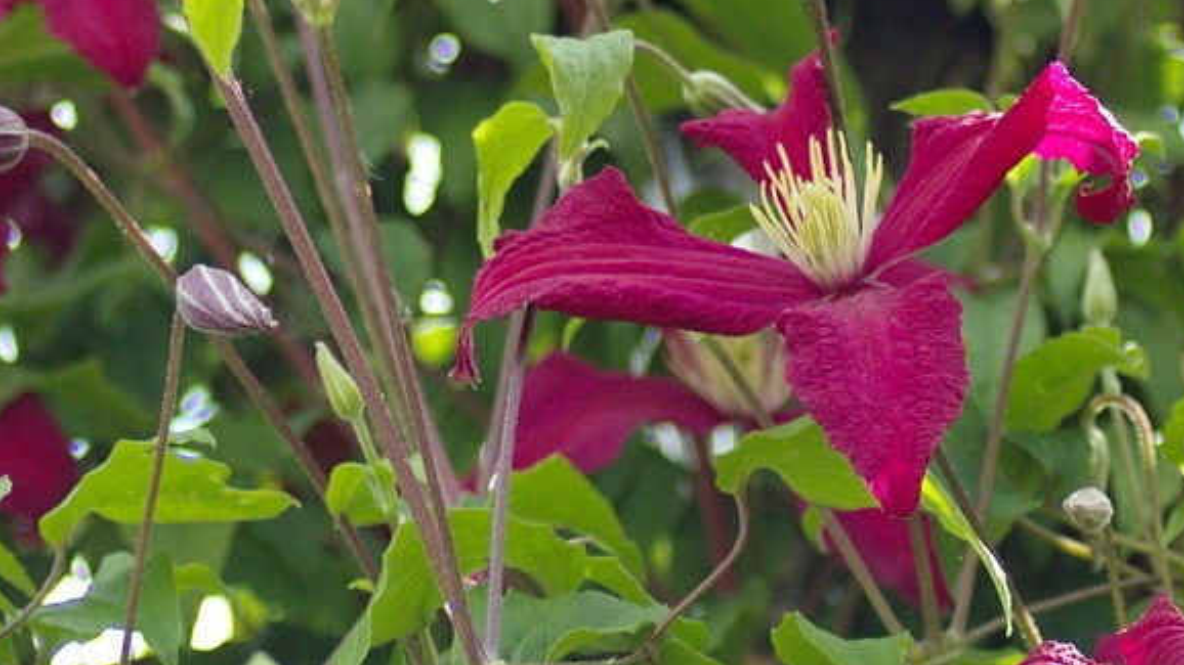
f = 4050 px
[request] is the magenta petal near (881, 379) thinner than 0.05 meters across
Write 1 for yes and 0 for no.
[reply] 1
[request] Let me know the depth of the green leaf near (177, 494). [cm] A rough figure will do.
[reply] around 62 centimeters
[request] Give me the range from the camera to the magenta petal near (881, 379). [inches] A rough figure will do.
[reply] around 22 inches
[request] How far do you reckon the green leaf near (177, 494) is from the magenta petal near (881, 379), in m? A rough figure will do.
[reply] around 0.12 meters
